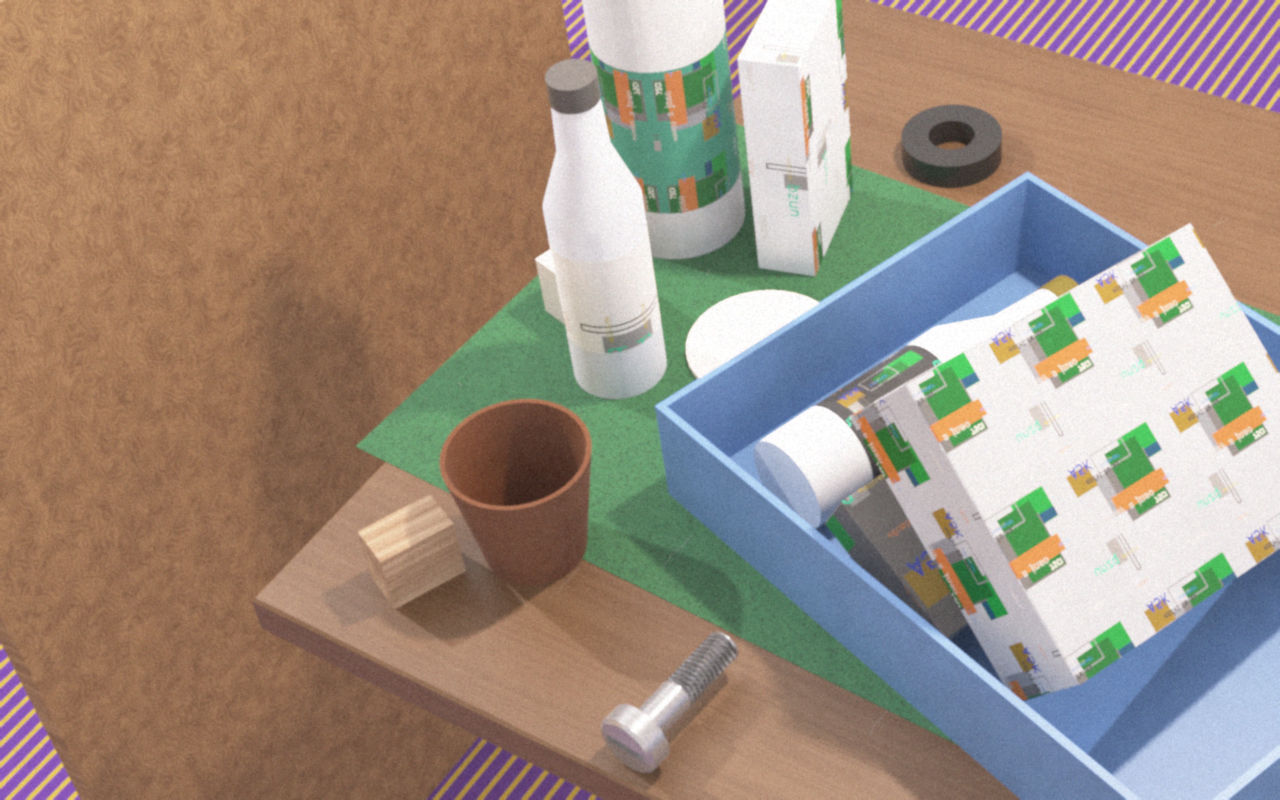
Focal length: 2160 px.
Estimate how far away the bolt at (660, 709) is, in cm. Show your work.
Physical span ≈ 9.1 cm
Edges: (617, 757), (728, 638)
Apparent span = √((728 - 617)² + (757 - 638)²) = 163 px
Depth = focal length · physical span / apparent span = 2160 · 9.1 / 163 = 120.6 cm
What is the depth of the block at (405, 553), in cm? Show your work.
Physical span ≈ 5.5 cm
Edges: (371, 572), (454, 528)
Apparent span = √((454 - 371)² + (572 - 528)²) = 94 px
Depth = focal length · physical span / apparent span = 2160 · 5.5 / 94 = 126.4 cm
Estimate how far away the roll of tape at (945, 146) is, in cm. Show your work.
Physical span ≈ 6.8 cm
Edges: (901, 146), (1001, 146)
Apparent span = 1001 - 901 = 100 px
Depth = focal length · physical span / apparent span = 2160 · 6.8 / 100 = 146.9 cm
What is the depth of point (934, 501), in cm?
111.2
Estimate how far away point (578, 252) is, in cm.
128.8
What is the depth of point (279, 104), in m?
1.605
